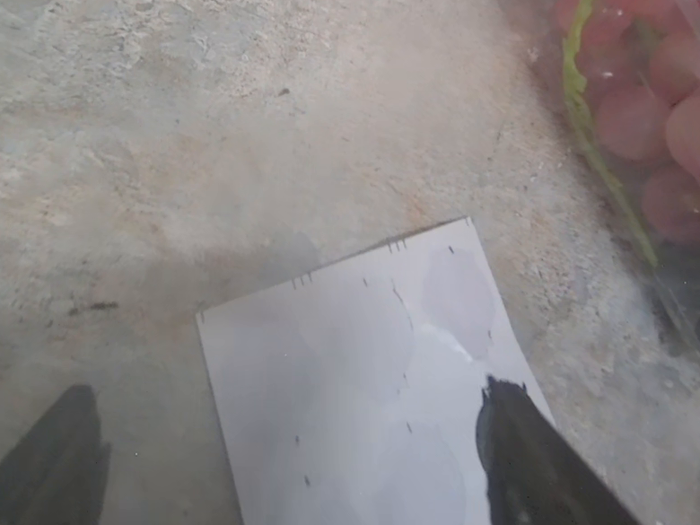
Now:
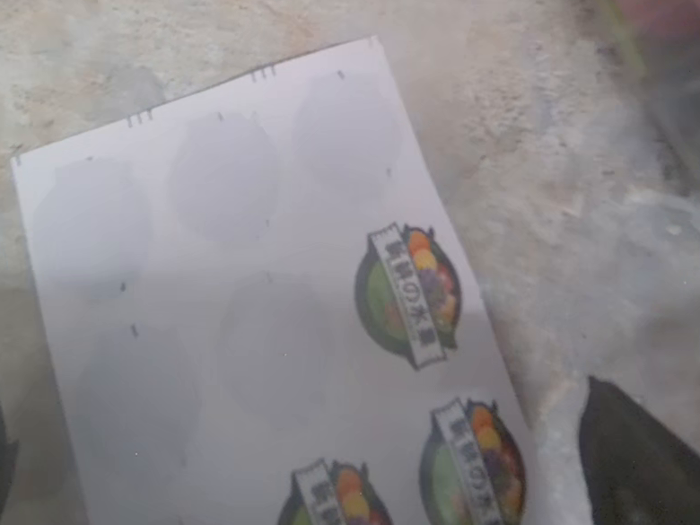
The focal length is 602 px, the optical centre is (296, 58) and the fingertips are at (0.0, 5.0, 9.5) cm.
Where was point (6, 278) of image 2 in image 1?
[195, 433]
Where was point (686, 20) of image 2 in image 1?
out of view
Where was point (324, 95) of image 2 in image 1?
[440, 267]
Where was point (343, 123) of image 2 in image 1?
[455, 291]
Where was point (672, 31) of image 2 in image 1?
[693, 243]
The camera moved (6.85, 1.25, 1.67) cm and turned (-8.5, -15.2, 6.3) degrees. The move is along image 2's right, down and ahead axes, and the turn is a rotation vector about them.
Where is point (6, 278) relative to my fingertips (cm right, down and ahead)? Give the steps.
Same point in image 1: (195, 433)
Lens distortion: small
Corrected for the turn = (195, 433) rotated by (8.5, 15.2, -6.3) degrees = (391, 318)
Parallax in x = 391 − 6 = 385 px
Pixels from centre = 391 − 296 = 95 px
Depth = (focal length × move right − pixels from centre × move ahead) ÷ parallax = (602 × 6.85 − 95 × 1.67) ÷ 385 = (4123.7 − 158.65) ÷ 385 = 3965.05 ÷ 385 = 10.3 cm
Right of the camera ≈ -4.9 cm
Down from the camera ≈ 3.5 cm
From the fingertips = (right, down, depth) − fingertips = (-4.9, 3.5, 10.3) − (0.0, 5.0, 9.5) = (-4.9, -1.5, 0.8) cm
If I closed now, would that point be between the fingertips? maybe
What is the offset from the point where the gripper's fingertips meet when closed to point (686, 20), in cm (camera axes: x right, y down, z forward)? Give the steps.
Same point in image 1: out of view, so can't triangulate
Depth ≈ 9.6 cm
Right of the camera = (x − centre x) × depth ÷ focal length = (686 − 296) × 9.6 ÷ 602 = 6.2 cm
Down from the camera = (y − centre y) × depth ÷ focal length = (20 − 58) × 9.6 ÷ 602 = -0.6 cm
From the fingertips = (right, down, depth) − fingertips = (6.2, -0.6, 9.6) − (0.0, 5.0, 9.5) = (6.2, -5.6, 0.1) cm
If I closed now, would that point be between the fingertips? no
